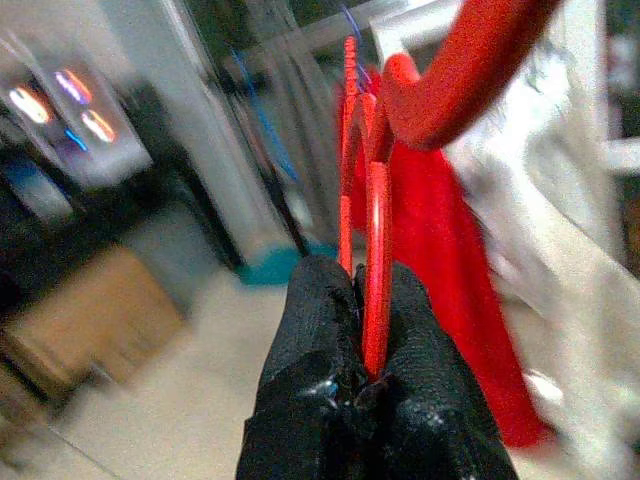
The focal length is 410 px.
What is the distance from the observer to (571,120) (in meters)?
0.466

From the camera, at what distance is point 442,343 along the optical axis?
0.065 meters

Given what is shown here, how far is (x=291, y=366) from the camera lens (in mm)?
61

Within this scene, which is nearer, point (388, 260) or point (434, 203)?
point (388, 260)

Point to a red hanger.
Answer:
[371, 249]

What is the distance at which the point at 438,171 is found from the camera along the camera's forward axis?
43.8 cm

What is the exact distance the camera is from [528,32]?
4.5cm

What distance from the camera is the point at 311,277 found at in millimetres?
79

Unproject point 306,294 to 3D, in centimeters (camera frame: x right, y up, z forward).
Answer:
(-0.2, -1.1, 7.4)

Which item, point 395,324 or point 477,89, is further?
point 395,324

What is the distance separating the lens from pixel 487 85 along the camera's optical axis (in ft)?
0.152

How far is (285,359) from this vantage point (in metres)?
0.062

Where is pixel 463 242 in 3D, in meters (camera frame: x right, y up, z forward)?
(0.164, -0.008, 0.455)

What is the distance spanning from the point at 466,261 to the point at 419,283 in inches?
16.14

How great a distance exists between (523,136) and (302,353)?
41.9cm

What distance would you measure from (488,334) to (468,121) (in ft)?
1.669

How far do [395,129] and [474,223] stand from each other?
0.421 metres
